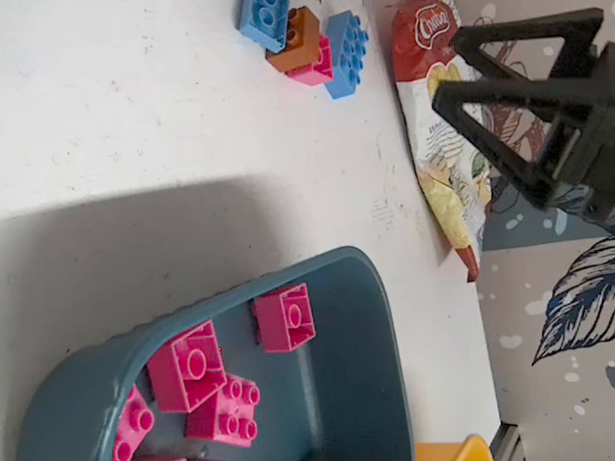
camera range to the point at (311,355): 42cm.
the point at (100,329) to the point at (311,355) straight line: 17cm.
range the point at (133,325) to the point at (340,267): 13cm.
